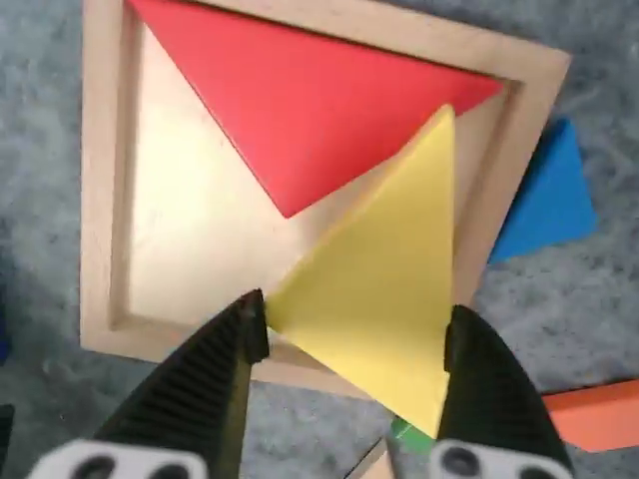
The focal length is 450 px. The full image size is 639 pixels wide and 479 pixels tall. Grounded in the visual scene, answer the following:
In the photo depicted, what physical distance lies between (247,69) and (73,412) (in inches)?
6.02

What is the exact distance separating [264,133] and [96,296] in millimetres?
80

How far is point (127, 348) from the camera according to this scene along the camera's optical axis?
15.9 cm

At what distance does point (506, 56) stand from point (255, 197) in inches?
3.14

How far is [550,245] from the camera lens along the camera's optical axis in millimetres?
152

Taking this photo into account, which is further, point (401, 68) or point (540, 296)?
point (540, 296)

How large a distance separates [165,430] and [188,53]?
0.09 metres

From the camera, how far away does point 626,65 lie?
0.405 feet

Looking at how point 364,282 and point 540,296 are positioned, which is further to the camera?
point 540,296

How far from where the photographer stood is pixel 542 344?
168mm

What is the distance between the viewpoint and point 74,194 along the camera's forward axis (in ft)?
0.47

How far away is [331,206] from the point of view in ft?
0.46

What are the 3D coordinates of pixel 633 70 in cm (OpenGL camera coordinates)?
(8.7, 4.5, -12.4)

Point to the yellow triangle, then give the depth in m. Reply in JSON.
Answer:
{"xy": [384, 289], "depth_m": 0.122}

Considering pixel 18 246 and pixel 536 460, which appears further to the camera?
pixel 18 246

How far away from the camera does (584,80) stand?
0.13 metres

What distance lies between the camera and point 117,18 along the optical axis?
0.12 meters

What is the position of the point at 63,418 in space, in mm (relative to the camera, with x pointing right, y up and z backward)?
(-102, -75, -184)

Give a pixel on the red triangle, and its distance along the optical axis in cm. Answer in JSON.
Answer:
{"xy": [300, 111], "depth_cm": 12.5}
